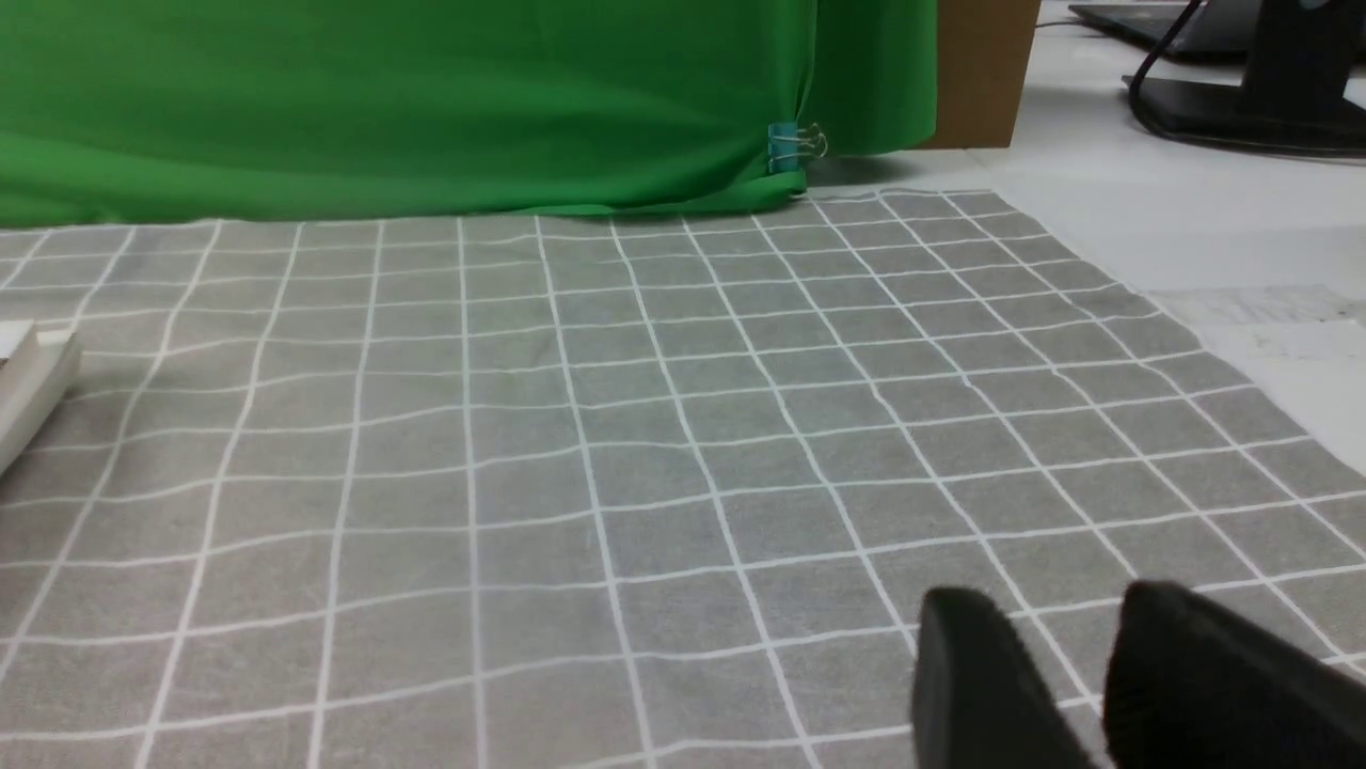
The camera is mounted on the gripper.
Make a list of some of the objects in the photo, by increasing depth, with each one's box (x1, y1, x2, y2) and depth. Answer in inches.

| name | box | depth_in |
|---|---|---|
| gray checkered cloth | [0, 191, 1366, 769] | 14.2 |
| green cloth | [0, 0, 935, 226] | 21.5 |
| blue binder clip | [767, 122, 828, 174] | 23.0 |
| brown cardboard box | [918, 0, 1041, 148] | 25.1 |
| black monitor stand | [1134, 0, 1366, 155] | 27.4 |

